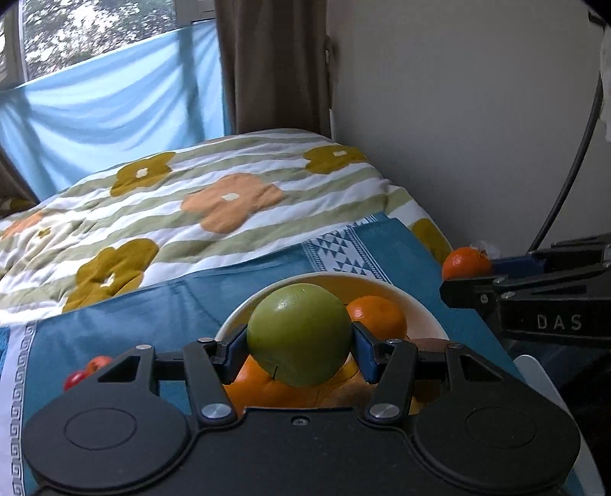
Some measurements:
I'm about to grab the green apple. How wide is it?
1.9 in

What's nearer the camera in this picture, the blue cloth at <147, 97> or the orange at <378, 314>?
The orange

